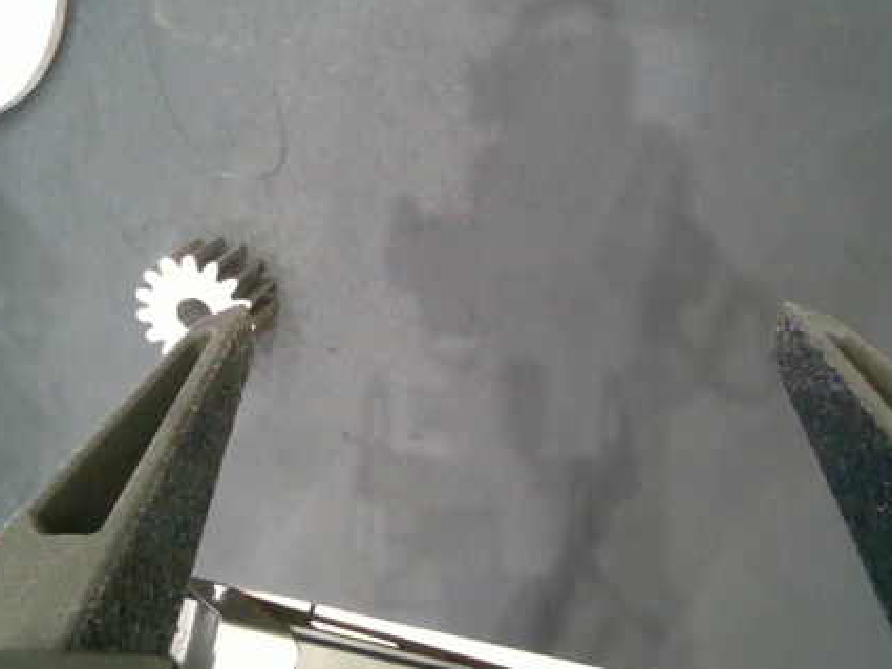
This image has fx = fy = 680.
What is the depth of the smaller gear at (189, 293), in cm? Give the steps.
Physical size ≈ 5.2 cm
Edges: (143, 304), (268, 277)
Apparent size = √((268 − 143)² + (304 − 277)²) = 128 px
Depth = focal length × physical size / apparent size = 680 × 5.2 / 128 = 27.6 cm
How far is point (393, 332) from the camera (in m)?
0.305
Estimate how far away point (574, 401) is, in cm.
30.8
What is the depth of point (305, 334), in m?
0.311
